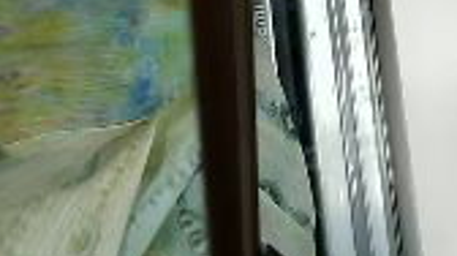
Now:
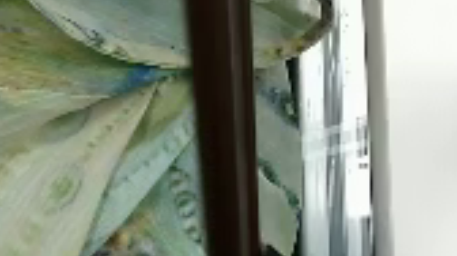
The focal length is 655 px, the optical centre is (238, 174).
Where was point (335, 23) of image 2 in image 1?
[345, 39]
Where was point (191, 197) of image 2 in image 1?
[207, 235]
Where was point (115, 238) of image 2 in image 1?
out of view
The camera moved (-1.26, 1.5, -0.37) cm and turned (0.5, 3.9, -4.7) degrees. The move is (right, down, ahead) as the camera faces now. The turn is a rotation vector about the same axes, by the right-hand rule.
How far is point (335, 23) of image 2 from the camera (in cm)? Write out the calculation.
In image 1: (345, 39)
Lens distortion: small
Corrected for the turn = (345, 39) rotated by (-0.5, -3.9, 4.7) degrees = (310, 53)
Disparity in y = 53 - 23 = 30 px
Pixels from centre = 53 - 174 = -121 px
Depth = (focal length * move down - pixels from centre * move ahead) / disparity = (655 * 1.5 - (-121) * (-0.37)) / 30 = (982.5 - 44.77) / 30 = 937.73 / 30 = 31.3 cm
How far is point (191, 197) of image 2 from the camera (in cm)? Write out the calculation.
In image 1: (207, 235)
Lens distortion: small
Corrected for the turn = (207, 235) rotated by (-0.5, -3.9, 4.7) degrees = (157, 237)
Disparity in y = 237 - 197 = 40 px
Pixels from centre = 237 - 174 = 63 px
Depth = (focal length * move down - pixels from centre * move ahead) / disparity = (655 * 1.5 - 63 * (-0.37)) / 40 = (982.5 - (-23.31)) / 40 = 1005.81 / 40 = 25.1 cm
